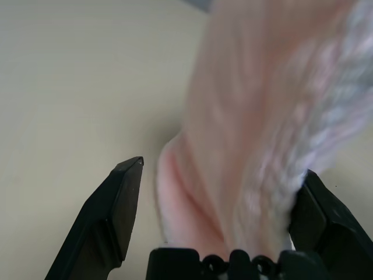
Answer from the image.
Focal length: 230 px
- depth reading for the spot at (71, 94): 32.4cm.
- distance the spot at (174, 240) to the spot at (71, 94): 24.7cm.
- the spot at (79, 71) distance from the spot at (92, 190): 23.2cm.
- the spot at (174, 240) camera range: 21.0cm.
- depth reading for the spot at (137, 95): 36.2cm.
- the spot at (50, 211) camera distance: 20.5cm.
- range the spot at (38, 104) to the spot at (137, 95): 13.5cm.
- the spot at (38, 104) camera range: 29.5cm.
